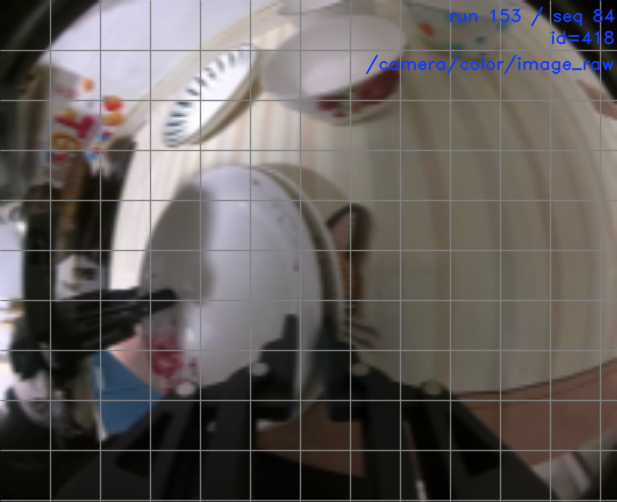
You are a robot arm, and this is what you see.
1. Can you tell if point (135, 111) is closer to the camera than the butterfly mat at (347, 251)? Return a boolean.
False
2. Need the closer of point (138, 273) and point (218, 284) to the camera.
Point (218, 284).
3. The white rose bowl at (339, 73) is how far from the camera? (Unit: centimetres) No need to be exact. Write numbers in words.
Seventeen centimetres.
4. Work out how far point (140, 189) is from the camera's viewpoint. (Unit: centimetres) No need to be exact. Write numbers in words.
Thirty-three centimetres.
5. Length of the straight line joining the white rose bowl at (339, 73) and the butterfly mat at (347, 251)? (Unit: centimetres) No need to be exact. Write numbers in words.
Seventeen centimetres.
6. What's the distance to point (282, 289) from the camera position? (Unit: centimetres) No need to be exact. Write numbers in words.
Fifteen centimetres.
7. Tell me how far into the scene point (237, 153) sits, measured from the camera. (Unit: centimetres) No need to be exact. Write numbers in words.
Twenty-two centimetres.
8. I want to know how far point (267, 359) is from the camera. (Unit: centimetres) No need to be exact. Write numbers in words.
Eight centimetres.
